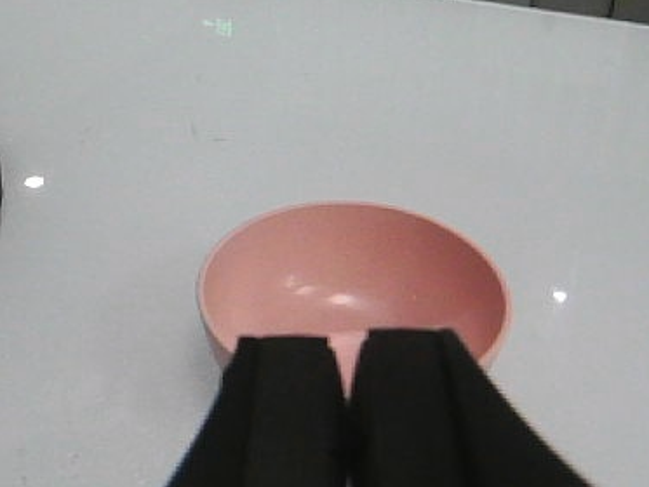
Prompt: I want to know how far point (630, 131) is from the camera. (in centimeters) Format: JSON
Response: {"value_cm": 64.5}

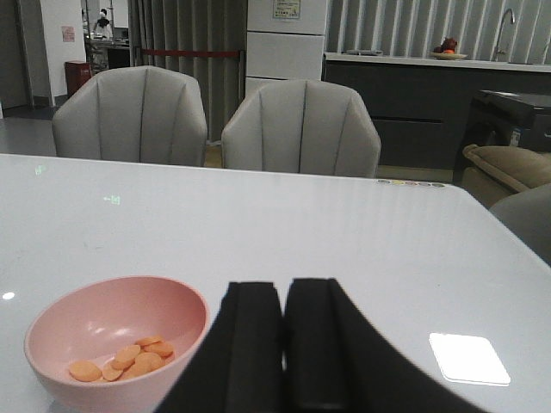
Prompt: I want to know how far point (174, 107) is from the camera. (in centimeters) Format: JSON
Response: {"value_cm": 135.6}

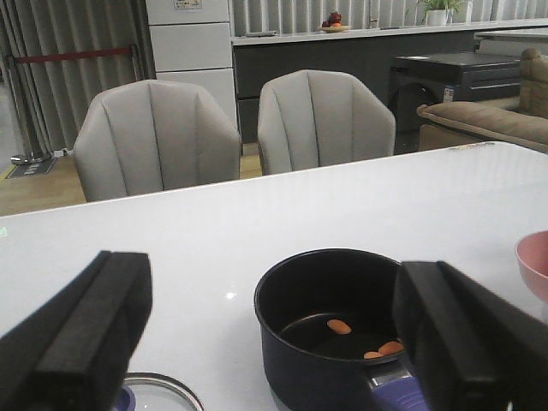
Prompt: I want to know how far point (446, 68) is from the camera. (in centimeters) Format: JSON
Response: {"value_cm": 201.3}

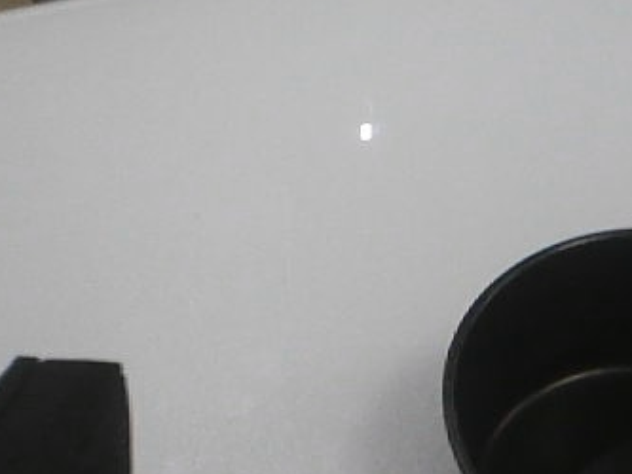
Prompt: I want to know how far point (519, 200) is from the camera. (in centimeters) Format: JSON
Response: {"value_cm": 54.6}

